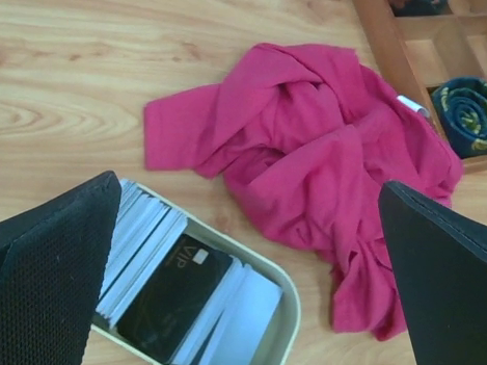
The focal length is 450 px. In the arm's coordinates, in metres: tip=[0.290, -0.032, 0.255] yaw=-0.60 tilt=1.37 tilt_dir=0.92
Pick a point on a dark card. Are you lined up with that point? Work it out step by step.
Dark card: at (167, 304)
Spot straight below the gripper: (180, 285)
Gap right in the image ≈ -0.008 m
Gap up in the image ≈ -0.014 m
Image right, in the arm's axes = (cos(yaw), sin(yaw)) = (cos(-0.60), sin(-0.60)) = (0.825, -0.565)
Image up, in the arm's axes = (-sin(yaw), cos(yaw)) = (0.565, 0.825)
Move = gap right · image right + gap up · image up = -0.008 · (0.825, -0.565) + (-0.014) · (0.565, 0.825) = (-0.015, -0.007) m
Goal = tip + move = (0.290, -0.032) + (-0.015, -0.007) = (0.275, -0.039) m
Distance to move = √((-0.015)² + (-0.007)²) = 0.017 m
Lined up (within 0.02 m)? 0.017 < 0.02, so yes
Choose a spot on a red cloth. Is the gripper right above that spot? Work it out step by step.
Red cloth: at (302, 127)
Spot straight below the gripper: (180, 285)
Gap right in the image ≈ 0.091 m
Gap up in the image ≈ 0.134 m
Image right, in the arm's axes = (cos(yaw), sin(yaw)) = (cos(-0.60), sin(-0.60)) = (0.825, -0.565)
Image up, in the arm's axes = (-sin(yaw), cos(yaw)) = (0.565, 0.825)
Move = gap right · image right + gap up · image up = 0.091 · (0.825, -0.565) + 0.134 · (0.565, 0.825) = (0.151, 0.059) m
Goal = tip + move = (0.290, -0.032) + (0.151, 0.059) = (0.441, 0.027) m
Distance to move = √(0.151² + 0.059²) = 0.162 m
Lined up (within 0.02 m)? 0.162 ≥ 0.02, so no
